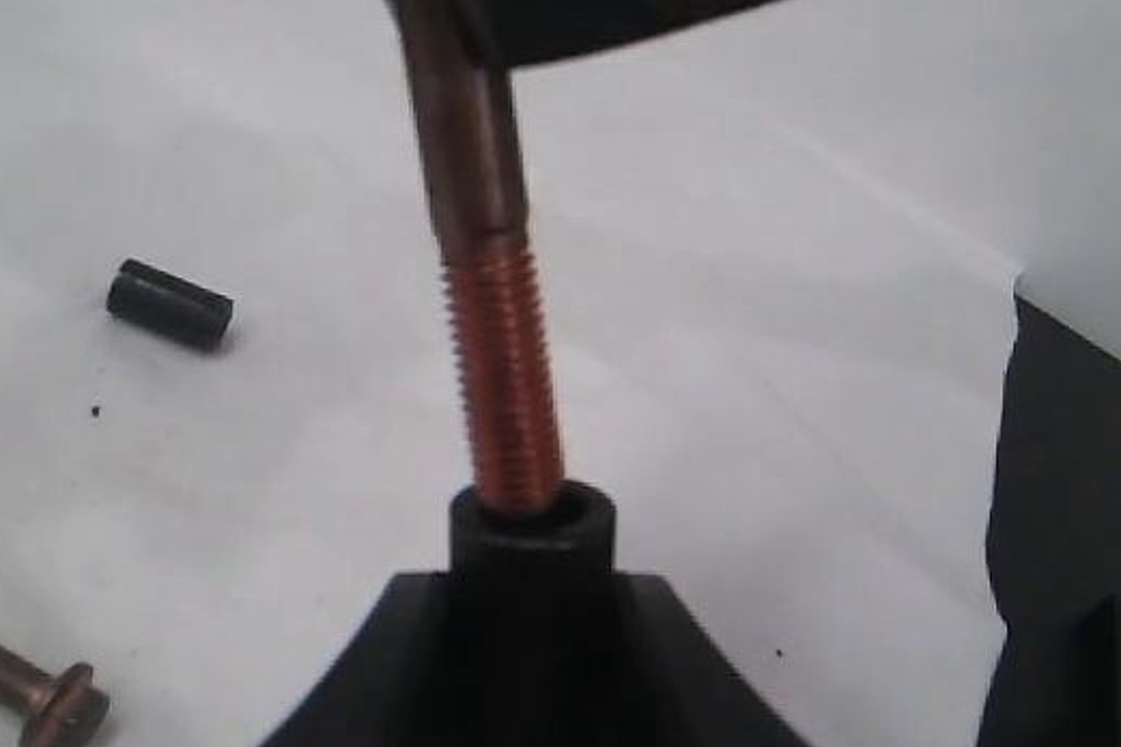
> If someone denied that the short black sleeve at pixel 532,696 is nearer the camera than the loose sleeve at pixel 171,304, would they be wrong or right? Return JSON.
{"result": "wrong"}
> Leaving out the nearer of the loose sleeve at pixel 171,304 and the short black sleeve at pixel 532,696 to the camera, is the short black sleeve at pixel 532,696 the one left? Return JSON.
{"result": "no"}
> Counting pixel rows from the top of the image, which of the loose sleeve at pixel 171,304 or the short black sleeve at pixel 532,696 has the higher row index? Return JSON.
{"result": "the short black sleeve"}
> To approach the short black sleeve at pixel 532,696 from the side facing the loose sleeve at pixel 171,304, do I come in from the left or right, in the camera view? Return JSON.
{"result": "left"}
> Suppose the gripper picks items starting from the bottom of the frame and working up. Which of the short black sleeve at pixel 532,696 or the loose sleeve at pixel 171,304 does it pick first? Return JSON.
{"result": "the short black sleeve"}
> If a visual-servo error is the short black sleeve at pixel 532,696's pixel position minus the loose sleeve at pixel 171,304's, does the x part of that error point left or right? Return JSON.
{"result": "right"}
